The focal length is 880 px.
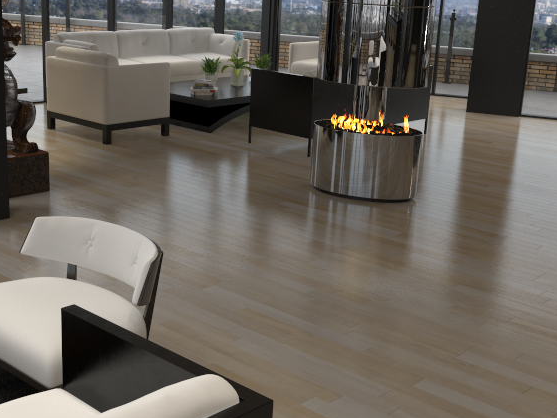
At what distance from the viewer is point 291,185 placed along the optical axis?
729 cm

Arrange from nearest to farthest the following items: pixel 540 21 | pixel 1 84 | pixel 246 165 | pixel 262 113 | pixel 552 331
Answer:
pixel 552 331 → pixel 1 84 → pixel 246 165 → pixel 262 113 → pixel 540 21

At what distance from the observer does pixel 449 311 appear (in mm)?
4760

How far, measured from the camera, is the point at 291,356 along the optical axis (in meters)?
4.10

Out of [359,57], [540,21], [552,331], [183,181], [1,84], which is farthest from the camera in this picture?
[540,21]

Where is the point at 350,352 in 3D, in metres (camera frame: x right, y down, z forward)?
(0.34, 0.68, 4.18)

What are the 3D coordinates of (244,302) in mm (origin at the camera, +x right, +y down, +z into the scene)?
(-186, 505, 4719)

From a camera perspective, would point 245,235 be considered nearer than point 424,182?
Yes

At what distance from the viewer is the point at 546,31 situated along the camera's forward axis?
1108cm

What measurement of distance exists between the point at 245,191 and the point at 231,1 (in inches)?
253

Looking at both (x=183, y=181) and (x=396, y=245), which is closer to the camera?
(x=396, y=245)

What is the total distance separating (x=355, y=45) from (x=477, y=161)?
2474 millimetres

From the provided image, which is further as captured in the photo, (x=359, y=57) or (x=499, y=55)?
(x=499, y=55)

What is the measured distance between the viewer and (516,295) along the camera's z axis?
5050 millimetres

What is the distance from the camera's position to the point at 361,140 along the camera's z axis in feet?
22.3

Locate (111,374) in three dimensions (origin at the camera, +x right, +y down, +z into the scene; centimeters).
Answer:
(-47, 47, 247)

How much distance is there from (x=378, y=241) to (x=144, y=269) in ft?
9.45

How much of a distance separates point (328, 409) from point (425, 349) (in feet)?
2.69

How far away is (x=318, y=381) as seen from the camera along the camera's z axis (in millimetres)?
3871

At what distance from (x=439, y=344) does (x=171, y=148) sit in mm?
4678

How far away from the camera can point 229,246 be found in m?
5.63

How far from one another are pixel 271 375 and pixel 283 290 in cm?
106

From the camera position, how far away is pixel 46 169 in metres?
6.66
